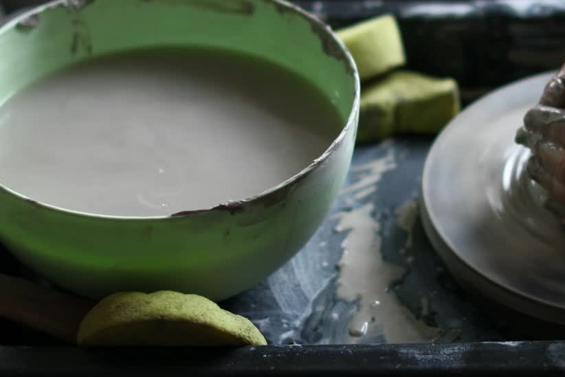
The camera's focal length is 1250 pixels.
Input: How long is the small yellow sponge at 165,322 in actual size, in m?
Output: 0.096
